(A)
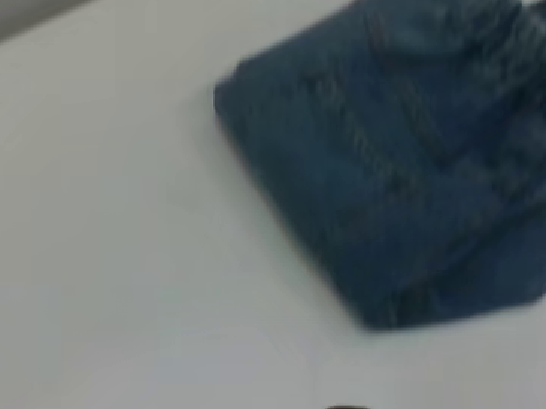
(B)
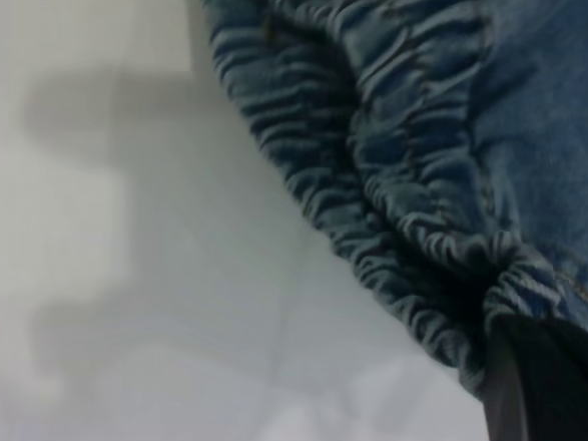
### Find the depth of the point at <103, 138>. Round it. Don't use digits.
twenty-two centimetres

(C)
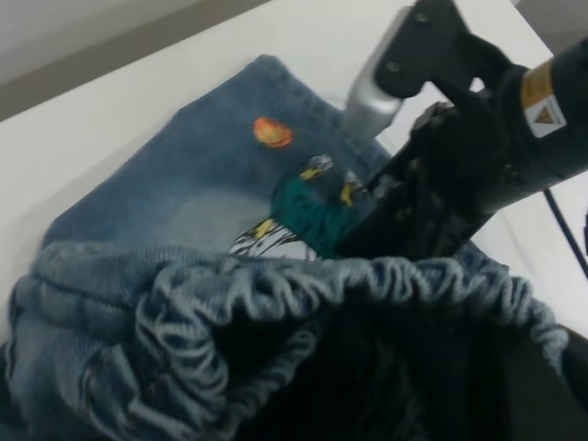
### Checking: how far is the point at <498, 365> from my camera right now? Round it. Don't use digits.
ten centimetres

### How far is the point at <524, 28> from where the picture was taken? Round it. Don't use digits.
sixty-one centimetres

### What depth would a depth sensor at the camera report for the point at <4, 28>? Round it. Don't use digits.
thirty-nine centimetres

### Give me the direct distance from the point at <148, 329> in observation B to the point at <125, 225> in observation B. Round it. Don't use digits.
four centimetres

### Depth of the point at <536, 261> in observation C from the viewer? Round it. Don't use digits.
fifty centimetres

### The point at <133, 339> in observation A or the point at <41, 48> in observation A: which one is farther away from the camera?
the point at <41, 48> in observation A

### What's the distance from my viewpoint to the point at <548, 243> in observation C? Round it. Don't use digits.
fifty-one centimetres

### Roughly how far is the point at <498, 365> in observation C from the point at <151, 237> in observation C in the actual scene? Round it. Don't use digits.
twenty-seven centimetres

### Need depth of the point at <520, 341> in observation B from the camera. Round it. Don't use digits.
eleven centimetres

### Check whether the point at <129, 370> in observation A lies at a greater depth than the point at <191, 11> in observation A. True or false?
false

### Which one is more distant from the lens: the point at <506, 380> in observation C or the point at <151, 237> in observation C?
the point at <151, 237> in observation C

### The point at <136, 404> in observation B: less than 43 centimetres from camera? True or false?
true

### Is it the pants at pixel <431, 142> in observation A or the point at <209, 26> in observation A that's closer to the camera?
the pants at pixel <431, 142> in observation A

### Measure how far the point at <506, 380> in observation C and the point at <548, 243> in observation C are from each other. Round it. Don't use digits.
forty-six centimetres

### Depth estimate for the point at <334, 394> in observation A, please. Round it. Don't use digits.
sixty centimetres

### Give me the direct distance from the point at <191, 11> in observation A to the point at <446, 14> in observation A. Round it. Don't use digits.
twenty centimetres

